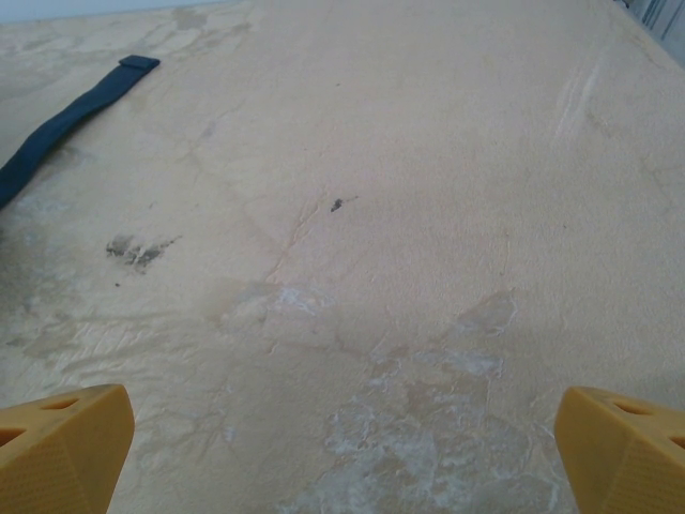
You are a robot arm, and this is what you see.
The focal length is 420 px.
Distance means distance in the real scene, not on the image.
> How far is the point at (291, 145) from the point at (231, 229)? Reply in plain English.
The point at (291, 145) and the point at (231, 229) sit about 6.6 cm from each other.
> Need to know if the point at (231, 229) is further from the camera than the point at (291, 145). (yes/no)
No.
> If I'm looking through this camera, how far away is the point at (648, 449)? Reply in plain English.
The distance from the camera to the point at (648, 449) comes out to 6.7 cm.
